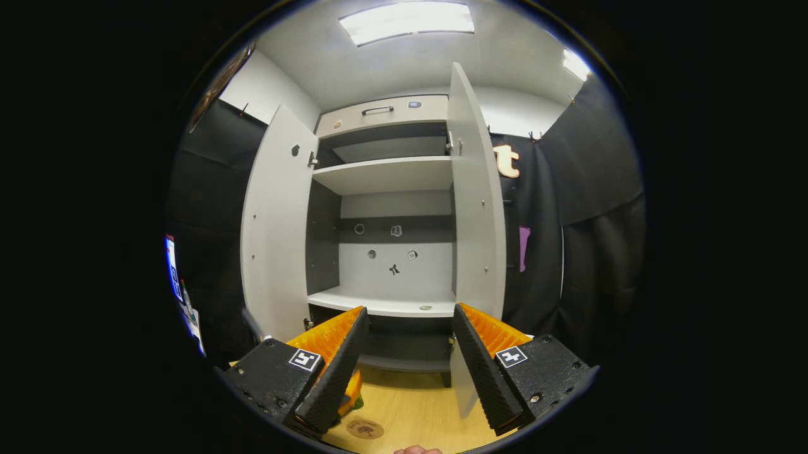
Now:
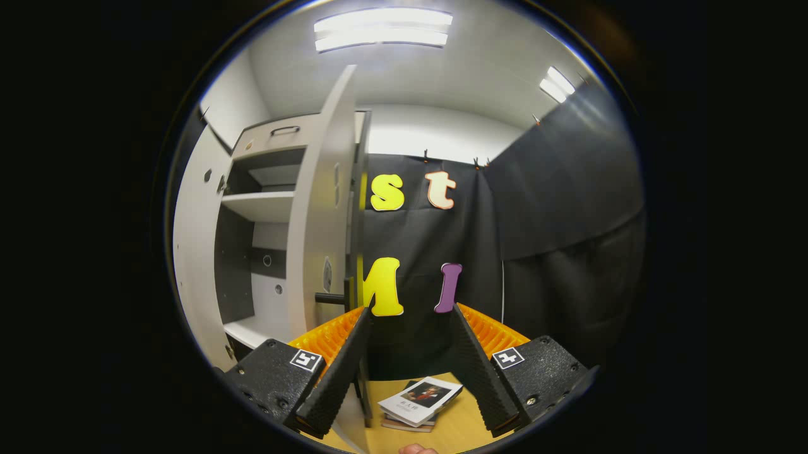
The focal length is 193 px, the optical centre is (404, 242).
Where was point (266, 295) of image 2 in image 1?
[357, 262]
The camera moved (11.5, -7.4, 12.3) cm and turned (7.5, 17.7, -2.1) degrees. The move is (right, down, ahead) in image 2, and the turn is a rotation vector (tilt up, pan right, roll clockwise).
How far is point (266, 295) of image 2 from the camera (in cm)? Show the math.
In image 1: (357, 262)
Lens distortion: too large to triangulate
Depth by eye ≈ 61.5 cm
